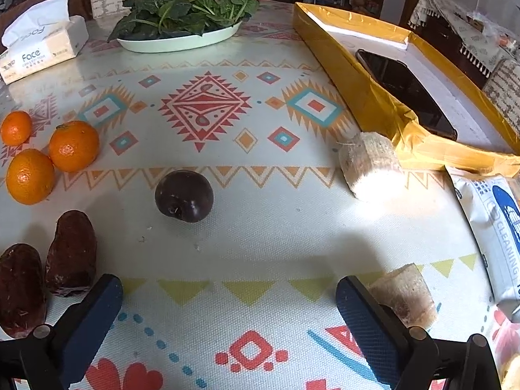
In the real world, how wide is the dark plum? No need to be exact.
3cm

Depth reading at the dark plum? No need to be exact.
12cm

what is distance of the yellow box to the camera
No need to be exact.
14cm

What distance separates the dates @ (71, 249) from the dark plum @ (183, 195)? No need to be exact.
6cm

